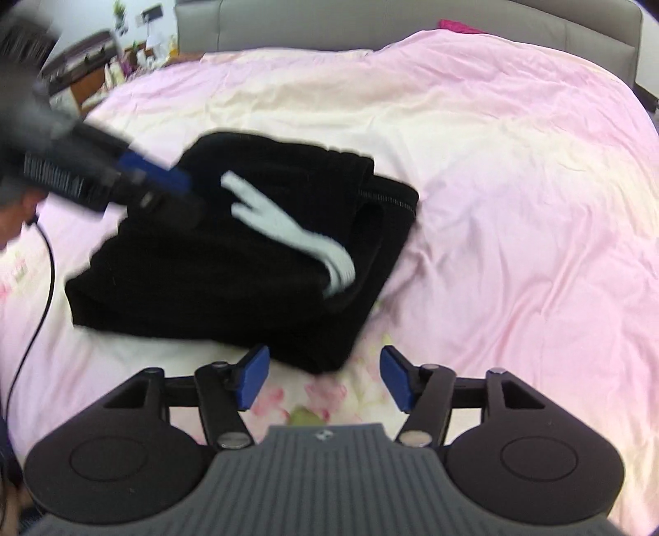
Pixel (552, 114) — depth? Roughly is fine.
Around 38 centimetres

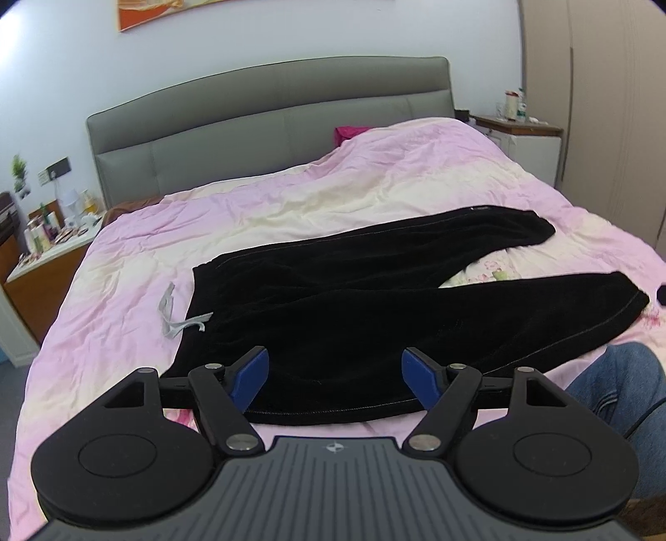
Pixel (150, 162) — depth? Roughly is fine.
Around 112 centimetres

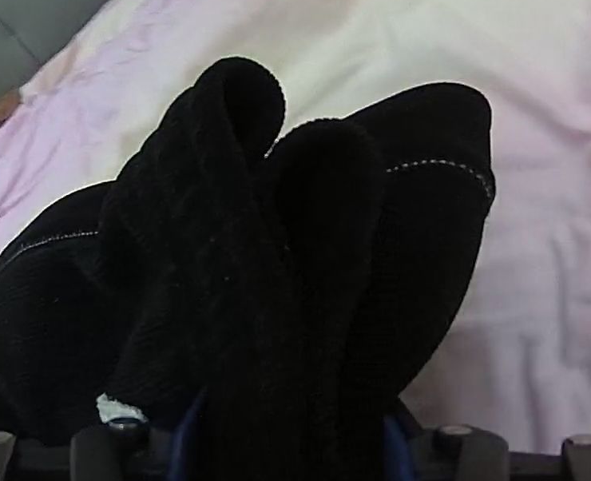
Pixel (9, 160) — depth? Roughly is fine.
Around 87 centimetres

